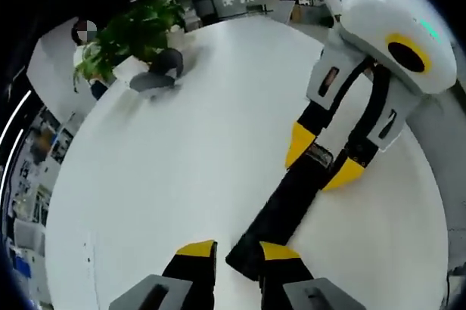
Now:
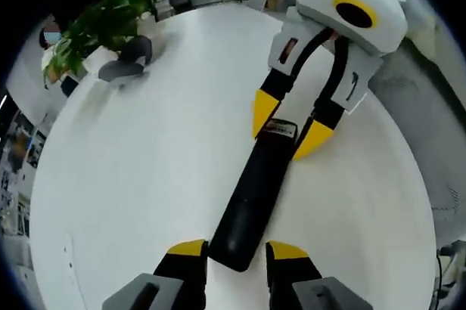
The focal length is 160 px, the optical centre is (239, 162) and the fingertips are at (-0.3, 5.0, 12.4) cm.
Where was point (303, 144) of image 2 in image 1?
[335, 178]
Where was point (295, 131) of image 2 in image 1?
[329, 161]
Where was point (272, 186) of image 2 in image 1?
[299, 211]
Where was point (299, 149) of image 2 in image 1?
[330, 183]
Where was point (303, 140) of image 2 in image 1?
[335, 175]
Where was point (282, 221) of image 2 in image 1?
[303, 241]
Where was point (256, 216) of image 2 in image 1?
[276, 234]
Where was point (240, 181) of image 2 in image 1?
[266, 205]
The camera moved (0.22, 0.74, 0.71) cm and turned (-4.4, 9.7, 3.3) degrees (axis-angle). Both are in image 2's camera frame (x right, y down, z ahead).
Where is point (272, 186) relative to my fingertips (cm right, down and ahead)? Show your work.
In image 1: (299, 211)
Lens distortion: small
Corrected for the turn = (299, 211) rotated by (4.4, -9.7, -3.3) degrees = (271, 193)
Disparity in y = 193 - 186 = 7 px, too small to triangulate
Depth ~ 13.7 cm
Right of the camera = (x - centre x) * depth / focal length = (272 - 239) * 13.7 / 160 = 2.8 cm
Down from the camera = (y - centre y) * depth / focal length = (186 - 162) * 13.7 / 160 = 2.1 cm
Offset = (right, down, depth) - fingertips = (2.8, 2.1, 13.7) - (-0.3, 5.0, 12.4) = (3.1, -2.9, 1.3) cm
Would the fingertips close on that exact spot? no
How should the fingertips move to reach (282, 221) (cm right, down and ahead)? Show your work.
In image 1: (303, 241)
Lens distortion: too large to triangulate
Depth ~ 13.4 cm
Right of the camera ~ 3.9 cm
Down from the camera ~ 5.3 cm
Offset = (right, down, depth) - fingertips = (3.9, 5.3, 13.4) - (-0.3, 5.0, 12.4) = (4.2, 0.3, 1.0) cm
Would the fingertips close on that exact spot? maybe
